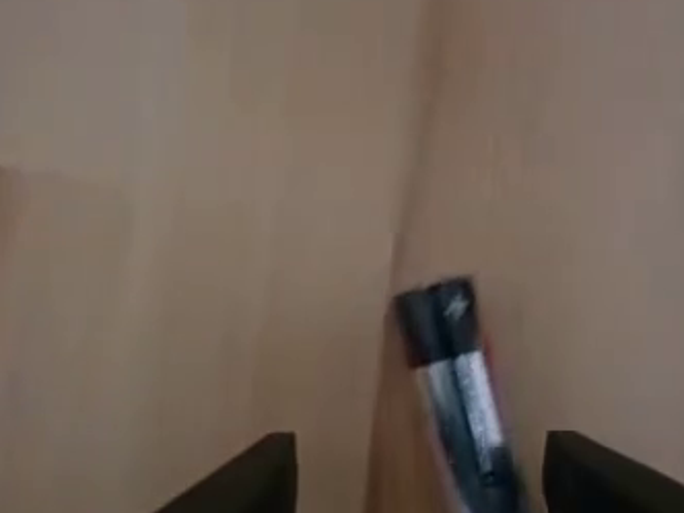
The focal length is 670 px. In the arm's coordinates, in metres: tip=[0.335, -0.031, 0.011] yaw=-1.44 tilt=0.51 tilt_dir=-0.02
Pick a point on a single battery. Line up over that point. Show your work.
Single battery: pixel (468, 427)
Spot straight below the gripper: (404, 461)
Error right in the image ≈ 0.012 m
Error up in the image ≈ 0.006 m
Image right, in the arm's axes = (cos(yaw), sin(yaw)) = (cos(-1.44), sin(-1.44)) = (0.130, -0.991)
Image up, in the arm's axes = (-sin(yaw), cos(yaw)) = (0.991, 0.130)
Move = error right * image right + error up * image up = 0.012 * (0.130, -0.991) + 0.006 * (0.991, 0.130) = (0.008, -0.011) m
Goal = tip + move = (0.335, -0.031) + (0.008, -0.011) = (0.343, -0.042) m
Distance to move = sqrt(0.008^2 + (-0.011)^2) = 0.014 m
Lined up already (within 0.02 m)? 0.014 < 0.02, so yes
